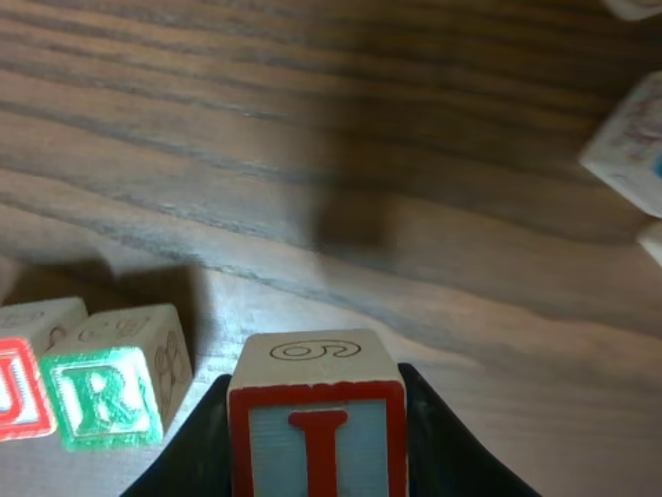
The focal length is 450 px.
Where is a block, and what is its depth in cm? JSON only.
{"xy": [316, 399], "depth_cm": 7.5}
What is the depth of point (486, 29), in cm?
12.3
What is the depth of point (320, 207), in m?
0.137
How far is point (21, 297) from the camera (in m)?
0.148
